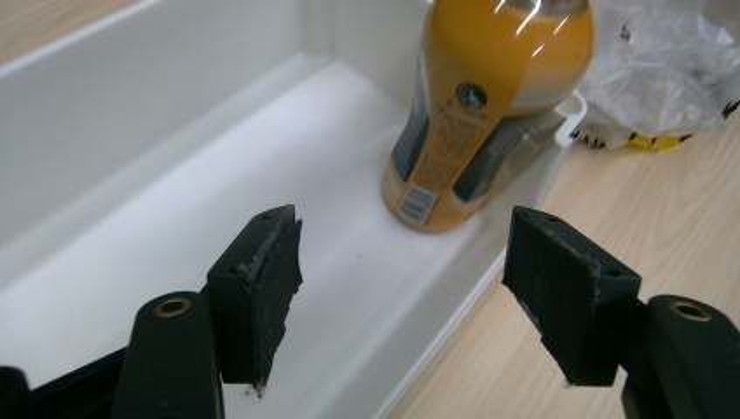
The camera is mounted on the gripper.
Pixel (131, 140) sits 21.7 cm from the camera.
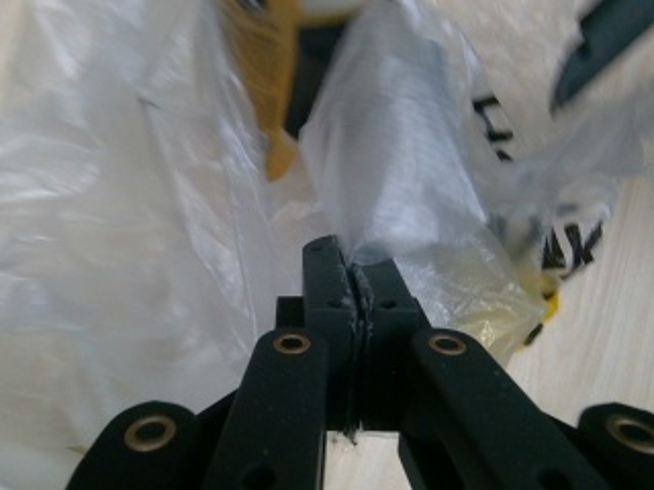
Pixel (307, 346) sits 6.9 cm from the camera.
